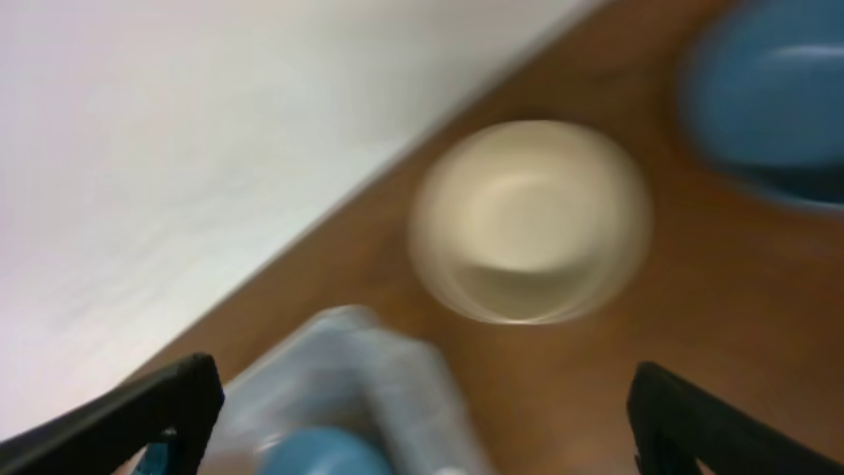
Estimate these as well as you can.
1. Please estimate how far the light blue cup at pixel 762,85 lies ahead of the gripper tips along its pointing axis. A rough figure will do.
Along the gripper's pointing direction, the light blue cup at pixel 762,85 lies ahead of the fingertips by 28 centimetres.
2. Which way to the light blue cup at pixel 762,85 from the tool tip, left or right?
The light blue cup at pixel 762,85 lies to the gripper's right.
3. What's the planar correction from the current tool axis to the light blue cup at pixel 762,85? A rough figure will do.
The in-plane displacement from the gripper axis to the light blue cup at pixel 762,85 amounts to 27 centimetres right and 4 centimetres up.
